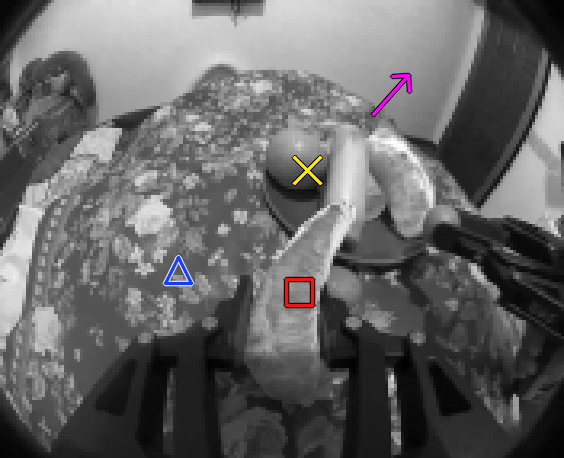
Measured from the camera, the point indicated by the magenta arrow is 120 centimeters away.
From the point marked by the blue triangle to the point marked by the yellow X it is 14 centimeters.
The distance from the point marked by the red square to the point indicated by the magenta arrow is 196 centimeters.
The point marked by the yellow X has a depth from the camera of 19 centimeters.
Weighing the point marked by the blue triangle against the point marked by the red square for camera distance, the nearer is the point marked by the red square.
